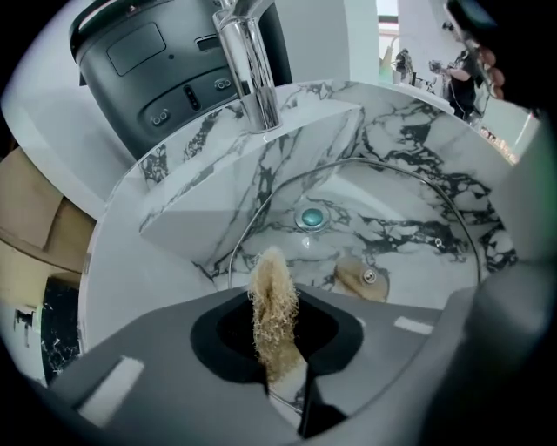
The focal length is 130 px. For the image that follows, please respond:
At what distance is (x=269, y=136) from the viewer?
0.445ft

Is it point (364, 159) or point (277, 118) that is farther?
point (364, 159)

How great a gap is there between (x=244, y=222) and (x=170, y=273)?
0.380 ft

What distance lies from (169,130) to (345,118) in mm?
481

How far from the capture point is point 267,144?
129mm

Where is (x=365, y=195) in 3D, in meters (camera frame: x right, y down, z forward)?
(0.165, -0.046, 0.214)

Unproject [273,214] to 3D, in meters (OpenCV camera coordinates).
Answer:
(-0.003, -0.010, 0.217)

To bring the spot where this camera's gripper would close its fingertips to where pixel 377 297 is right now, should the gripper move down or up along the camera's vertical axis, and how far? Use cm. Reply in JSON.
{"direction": "down", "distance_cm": 4.4}

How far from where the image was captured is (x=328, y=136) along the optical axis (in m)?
0.17

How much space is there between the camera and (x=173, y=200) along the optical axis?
0.11 metres

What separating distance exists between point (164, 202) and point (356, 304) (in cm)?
18.6

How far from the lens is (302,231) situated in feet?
0.67

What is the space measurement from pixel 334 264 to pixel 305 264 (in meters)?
0.04

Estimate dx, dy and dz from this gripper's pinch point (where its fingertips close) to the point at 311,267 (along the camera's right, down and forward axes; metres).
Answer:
(0.041, 0.012, 0.062)

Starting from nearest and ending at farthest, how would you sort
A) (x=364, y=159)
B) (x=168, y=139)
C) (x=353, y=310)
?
(x=353, y=310) < (x=168, y=139) < (x=364, y=159)

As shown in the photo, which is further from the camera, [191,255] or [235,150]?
[191,255]

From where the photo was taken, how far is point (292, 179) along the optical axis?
0.19m

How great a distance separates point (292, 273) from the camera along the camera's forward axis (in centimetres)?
17.3

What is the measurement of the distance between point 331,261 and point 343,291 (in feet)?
0.14

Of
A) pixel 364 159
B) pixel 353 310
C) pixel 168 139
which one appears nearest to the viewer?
pixel 353 310

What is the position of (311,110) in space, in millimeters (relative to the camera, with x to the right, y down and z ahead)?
(57, -177, 170)

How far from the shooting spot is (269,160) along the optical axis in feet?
0.47

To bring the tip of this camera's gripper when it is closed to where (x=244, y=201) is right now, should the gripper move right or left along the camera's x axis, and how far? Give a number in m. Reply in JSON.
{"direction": "left", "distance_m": 0.048}

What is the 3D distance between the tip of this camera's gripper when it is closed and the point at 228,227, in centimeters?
10.7

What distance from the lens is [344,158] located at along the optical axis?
0.24 metres

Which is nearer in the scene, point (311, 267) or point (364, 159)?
point (311, 267)

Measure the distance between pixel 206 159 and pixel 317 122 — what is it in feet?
0.48
